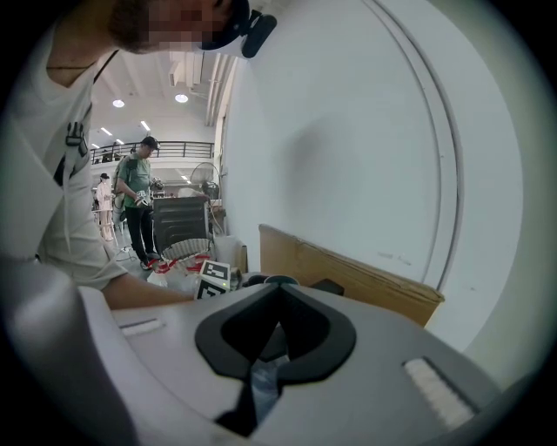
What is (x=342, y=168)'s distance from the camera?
10.73 inches

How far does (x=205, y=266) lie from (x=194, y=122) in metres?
6.455

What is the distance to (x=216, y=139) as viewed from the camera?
4.099m

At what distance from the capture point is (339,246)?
285 mm

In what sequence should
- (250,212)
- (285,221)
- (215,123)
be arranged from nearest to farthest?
(285,221), (250,212), (215,123)

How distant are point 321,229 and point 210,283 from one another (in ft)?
0.928

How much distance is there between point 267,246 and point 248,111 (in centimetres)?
103.1

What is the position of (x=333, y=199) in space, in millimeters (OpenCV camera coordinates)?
(128, -53, 299)

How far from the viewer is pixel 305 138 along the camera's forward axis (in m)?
0.364

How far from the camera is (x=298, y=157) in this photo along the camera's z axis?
1.318ft

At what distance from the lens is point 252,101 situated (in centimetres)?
76.3

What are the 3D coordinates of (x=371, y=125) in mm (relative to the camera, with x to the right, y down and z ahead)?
(184, -193, 200)

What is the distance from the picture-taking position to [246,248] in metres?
0.929

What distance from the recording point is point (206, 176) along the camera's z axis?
4.876 metres

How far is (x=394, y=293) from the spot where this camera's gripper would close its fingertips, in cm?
19.8

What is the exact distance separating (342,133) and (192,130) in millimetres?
6363

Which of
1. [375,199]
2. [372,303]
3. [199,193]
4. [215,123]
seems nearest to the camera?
[372,303]

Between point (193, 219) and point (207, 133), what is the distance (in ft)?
17.613

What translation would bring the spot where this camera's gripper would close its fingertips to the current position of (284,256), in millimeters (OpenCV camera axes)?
(21, 66, 326)

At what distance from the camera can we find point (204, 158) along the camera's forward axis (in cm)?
477.8

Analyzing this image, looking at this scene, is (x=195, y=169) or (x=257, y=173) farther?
(x=195, y=169)

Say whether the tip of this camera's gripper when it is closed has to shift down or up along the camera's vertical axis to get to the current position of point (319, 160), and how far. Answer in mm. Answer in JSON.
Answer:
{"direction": "up", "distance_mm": 215}

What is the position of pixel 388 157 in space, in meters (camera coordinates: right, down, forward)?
(0.196, -0.116, 0.185)

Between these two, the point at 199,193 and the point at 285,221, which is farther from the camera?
the point at 199,193

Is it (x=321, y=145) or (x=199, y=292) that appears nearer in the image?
(x=199, y=292)

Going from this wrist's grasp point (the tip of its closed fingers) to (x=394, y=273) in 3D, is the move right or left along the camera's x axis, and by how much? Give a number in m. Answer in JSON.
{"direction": "right", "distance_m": 0.209}
